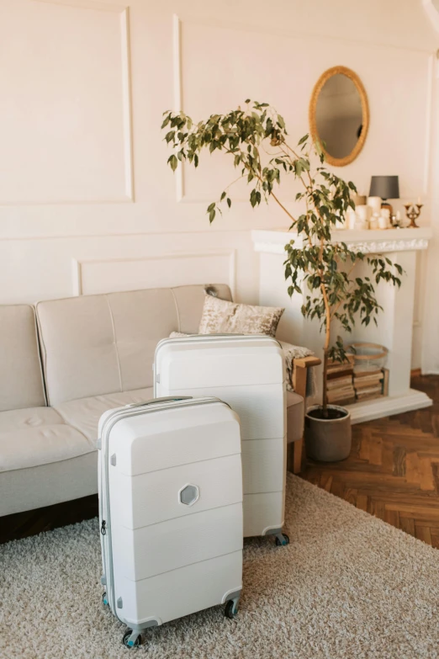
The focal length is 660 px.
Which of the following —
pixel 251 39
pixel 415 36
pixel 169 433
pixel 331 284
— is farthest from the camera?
pixel 415 36

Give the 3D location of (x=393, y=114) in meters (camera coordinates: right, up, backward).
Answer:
(1.13, 1.39, -4.29)

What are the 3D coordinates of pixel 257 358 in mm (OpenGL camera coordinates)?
(131, -101, -2268)

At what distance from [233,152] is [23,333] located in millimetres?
1338

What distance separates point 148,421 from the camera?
1.87 metres

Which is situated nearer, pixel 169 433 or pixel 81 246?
pixel 169 433

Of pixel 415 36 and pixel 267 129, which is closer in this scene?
pixel 267 129

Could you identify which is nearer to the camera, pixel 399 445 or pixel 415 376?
pixel 399 445

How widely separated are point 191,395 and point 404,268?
225 cm

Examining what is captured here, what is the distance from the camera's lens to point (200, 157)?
11.6 feet

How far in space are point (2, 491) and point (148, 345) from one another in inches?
41.4

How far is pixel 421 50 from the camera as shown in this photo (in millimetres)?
4324

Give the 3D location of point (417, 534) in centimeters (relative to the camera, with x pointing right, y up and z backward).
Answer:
(77, -80, -256)

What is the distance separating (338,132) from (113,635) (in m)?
3.14

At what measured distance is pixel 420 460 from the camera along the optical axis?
329cm

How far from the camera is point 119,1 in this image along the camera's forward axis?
318cm

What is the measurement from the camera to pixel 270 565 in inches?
91.9

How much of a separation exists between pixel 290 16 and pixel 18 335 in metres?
2.36

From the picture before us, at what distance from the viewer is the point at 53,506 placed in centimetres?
281

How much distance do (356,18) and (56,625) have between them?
12.0 feet

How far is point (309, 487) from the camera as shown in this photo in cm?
294

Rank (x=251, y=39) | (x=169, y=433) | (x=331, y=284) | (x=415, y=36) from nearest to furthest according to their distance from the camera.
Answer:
(x=169, y=433) → (x=331, y=284) → (x=251, y=39) → (x=415, y=36)

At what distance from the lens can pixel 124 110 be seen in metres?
3.28
